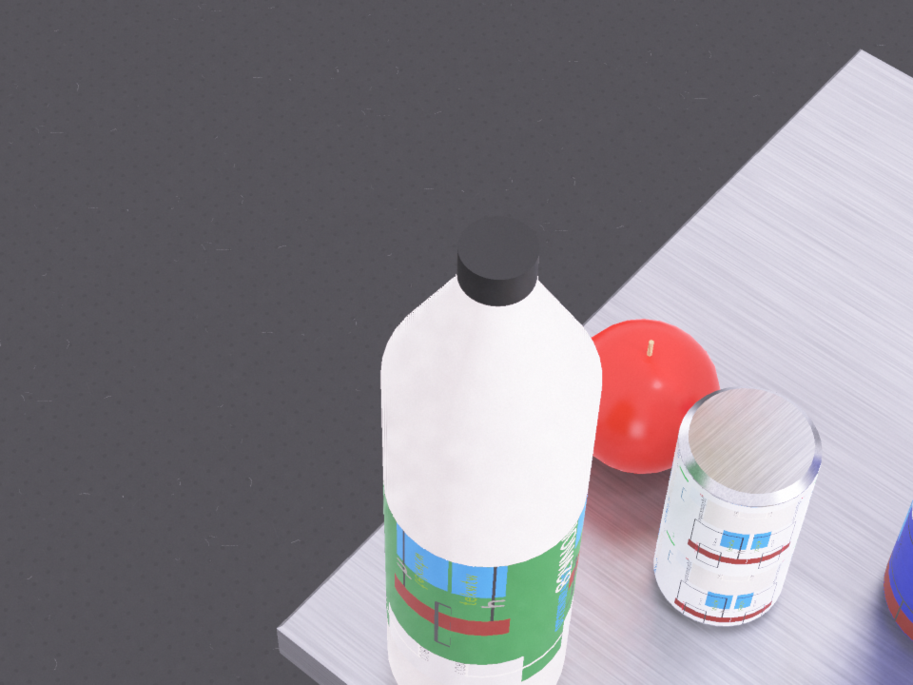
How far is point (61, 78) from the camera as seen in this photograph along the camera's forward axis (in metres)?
2.390

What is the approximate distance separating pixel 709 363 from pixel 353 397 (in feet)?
3.801

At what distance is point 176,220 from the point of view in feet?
7.403

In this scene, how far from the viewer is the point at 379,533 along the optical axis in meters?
0.985

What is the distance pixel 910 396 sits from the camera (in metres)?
1.042

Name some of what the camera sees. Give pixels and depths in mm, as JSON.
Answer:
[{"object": "can", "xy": [735, 504], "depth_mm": 861}]

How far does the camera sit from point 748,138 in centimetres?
235.0

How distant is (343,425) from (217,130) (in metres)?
0.464

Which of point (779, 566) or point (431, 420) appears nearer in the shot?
point (431, 420)

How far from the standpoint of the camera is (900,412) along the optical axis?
1.035m

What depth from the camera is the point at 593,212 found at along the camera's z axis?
2.275 metres

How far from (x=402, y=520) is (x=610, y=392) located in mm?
193

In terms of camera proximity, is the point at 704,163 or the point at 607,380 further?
the point at 704,163

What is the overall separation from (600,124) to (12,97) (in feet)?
2.387

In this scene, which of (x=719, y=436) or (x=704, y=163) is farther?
(x=704, y=163)

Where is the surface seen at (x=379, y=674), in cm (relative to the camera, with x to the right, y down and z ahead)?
(-3.7, 16.2, 93.7)

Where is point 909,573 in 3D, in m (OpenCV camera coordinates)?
(0.218, 0.111, 0.920)

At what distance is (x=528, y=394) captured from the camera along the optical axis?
724 mm
